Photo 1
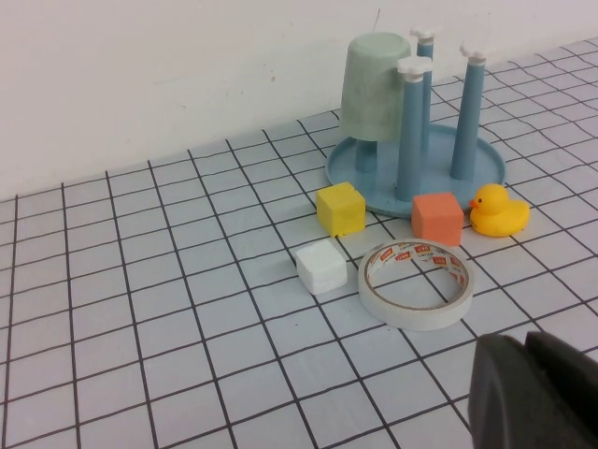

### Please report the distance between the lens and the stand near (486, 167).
56.2cm

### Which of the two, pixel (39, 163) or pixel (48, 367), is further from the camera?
Pixel (39, 163)

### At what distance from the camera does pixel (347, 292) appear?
43.7cm

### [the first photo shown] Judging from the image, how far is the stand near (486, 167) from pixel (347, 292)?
22.2cm

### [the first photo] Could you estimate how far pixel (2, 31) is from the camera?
49.4cm

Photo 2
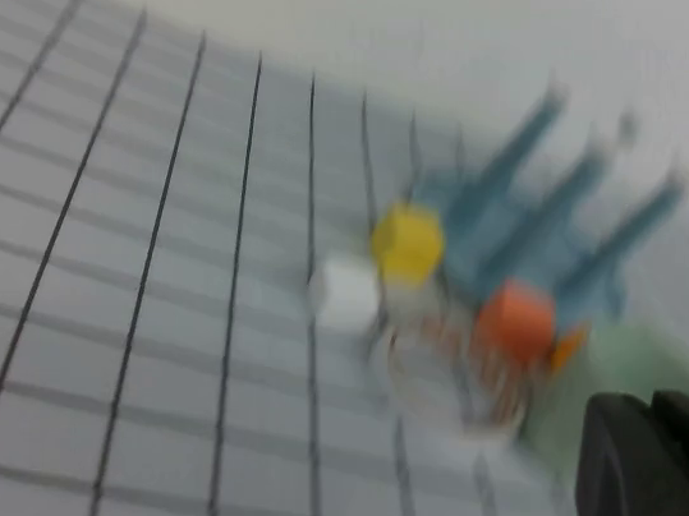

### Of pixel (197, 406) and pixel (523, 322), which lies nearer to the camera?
Pixel (197, 406)

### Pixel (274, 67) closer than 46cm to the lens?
No

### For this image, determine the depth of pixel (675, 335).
62.9cm

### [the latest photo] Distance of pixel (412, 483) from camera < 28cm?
No

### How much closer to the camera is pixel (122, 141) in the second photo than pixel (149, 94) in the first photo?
11.9cm

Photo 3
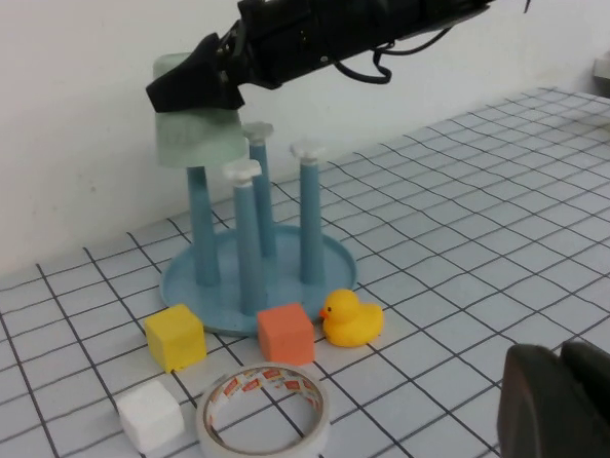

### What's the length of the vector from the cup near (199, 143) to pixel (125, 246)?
20.6cm

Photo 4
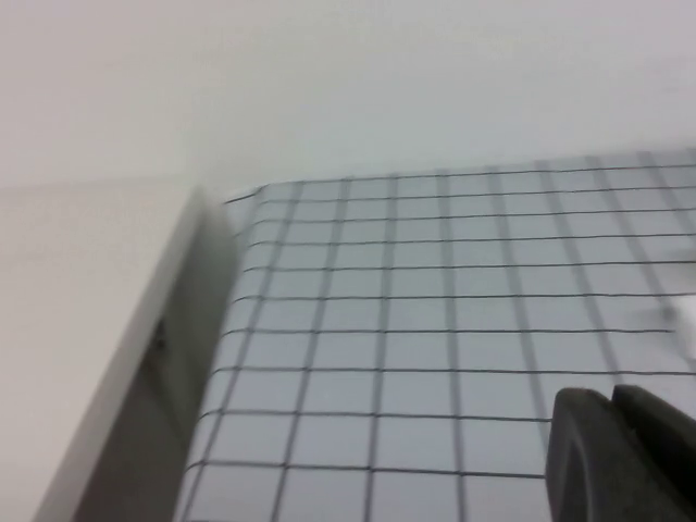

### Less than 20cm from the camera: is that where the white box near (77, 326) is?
No

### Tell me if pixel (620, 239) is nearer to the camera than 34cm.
No

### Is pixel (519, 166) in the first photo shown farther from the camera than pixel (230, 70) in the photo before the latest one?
Yes

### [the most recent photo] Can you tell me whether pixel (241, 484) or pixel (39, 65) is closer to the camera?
Pixel (241, 484)

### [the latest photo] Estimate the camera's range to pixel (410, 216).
55.7cm

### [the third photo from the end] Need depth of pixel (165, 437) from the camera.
32.6cm

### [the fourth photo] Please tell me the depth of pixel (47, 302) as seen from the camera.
49.5cm

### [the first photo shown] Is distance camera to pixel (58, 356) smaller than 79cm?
Yes

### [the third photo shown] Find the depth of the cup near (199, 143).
45.7cm

